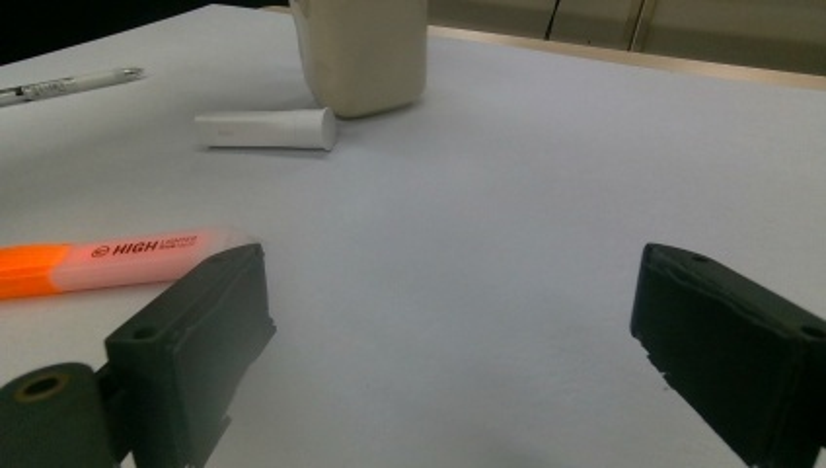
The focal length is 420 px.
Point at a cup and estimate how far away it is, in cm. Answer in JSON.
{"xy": [363, 36], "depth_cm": 27.2}
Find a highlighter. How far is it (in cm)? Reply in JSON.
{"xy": [43, 268], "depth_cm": 18.6}
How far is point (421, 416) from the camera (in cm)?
14.7
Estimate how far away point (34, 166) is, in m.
0.281
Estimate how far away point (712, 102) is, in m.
0.310
